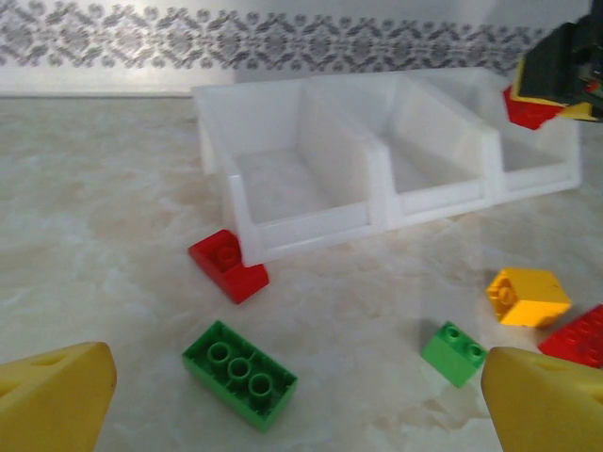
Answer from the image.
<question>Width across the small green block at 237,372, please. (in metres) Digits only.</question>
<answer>0.034</answer>
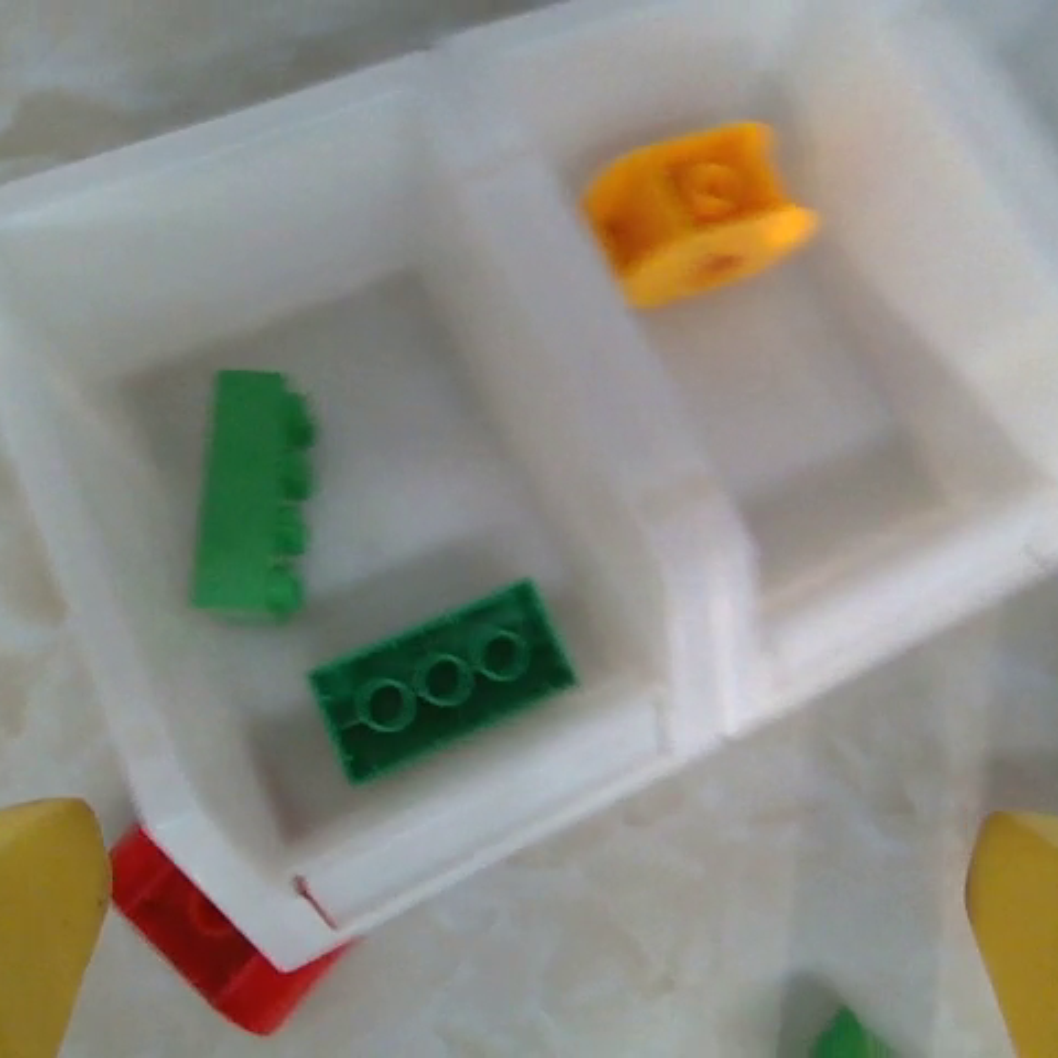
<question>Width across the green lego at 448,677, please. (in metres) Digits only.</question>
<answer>0.031</answer>
